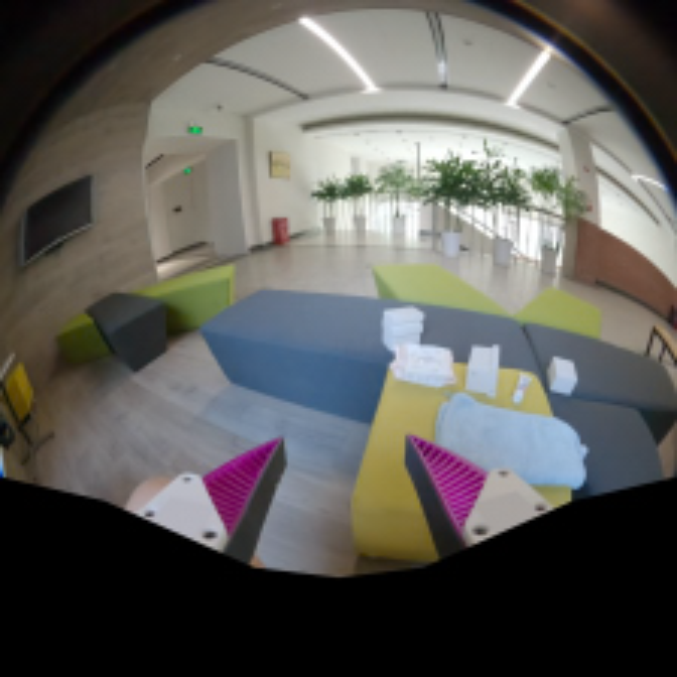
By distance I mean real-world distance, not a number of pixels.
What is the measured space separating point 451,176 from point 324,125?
3.867 metres

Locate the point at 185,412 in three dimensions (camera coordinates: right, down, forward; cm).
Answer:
(-75.4, 36.8, 110.7)

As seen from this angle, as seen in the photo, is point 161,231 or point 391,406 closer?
point 391,406

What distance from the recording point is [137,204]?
2.194 metres

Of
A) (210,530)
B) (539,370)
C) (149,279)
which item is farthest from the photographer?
(149,279)

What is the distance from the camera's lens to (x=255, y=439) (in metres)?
0.980

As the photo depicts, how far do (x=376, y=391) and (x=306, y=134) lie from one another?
270.53 inches

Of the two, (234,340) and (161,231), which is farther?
(161,231)

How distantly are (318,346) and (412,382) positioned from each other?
1.206 feet

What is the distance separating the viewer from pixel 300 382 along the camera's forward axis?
101.5 centimetres

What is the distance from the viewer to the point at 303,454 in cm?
90.8

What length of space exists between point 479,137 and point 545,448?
7.113m

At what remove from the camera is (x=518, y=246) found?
148.47 inches

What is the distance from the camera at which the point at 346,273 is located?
3096 mm

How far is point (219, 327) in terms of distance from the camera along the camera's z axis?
40.96 inches

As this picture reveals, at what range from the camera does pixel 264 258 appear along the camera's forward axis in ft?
13.913

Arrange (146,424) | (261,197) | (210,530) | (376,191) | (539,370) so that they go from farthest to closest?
(376,191)
(261,197)
(146,424)
(539,370)
(210,530)

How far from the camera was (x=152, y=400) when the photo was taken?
3.854ft

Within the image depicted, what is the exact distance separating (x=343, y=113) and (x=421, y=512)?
6.798m

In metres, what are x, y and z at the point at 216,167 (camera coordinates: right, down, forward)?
(-2.511, -3.477, 4.117)

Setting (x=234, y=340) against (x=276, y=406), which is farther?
(x=276, y=406)

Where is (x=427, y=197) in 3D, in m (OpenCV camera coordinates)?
(1.413, -2.229, 3.623)

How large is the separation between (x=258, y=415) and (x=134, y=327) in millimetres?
1088
